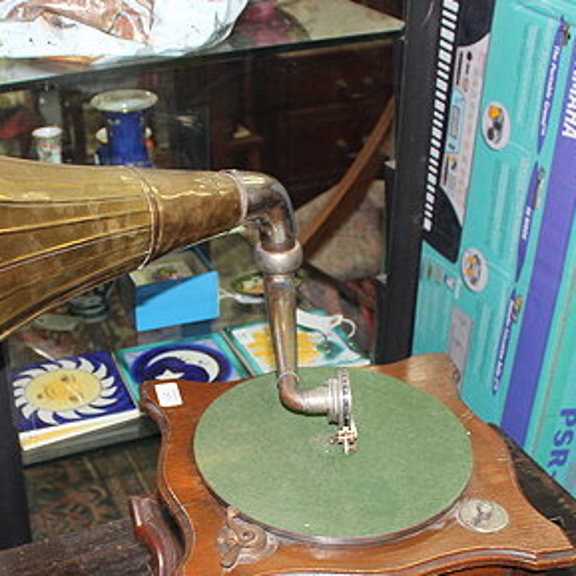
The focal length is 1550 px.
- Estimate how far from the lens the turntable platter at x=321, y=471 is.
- 1.4 metres
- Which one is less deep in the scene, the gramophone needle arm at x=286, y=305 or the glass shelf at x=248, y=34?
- The gramophone needle arm
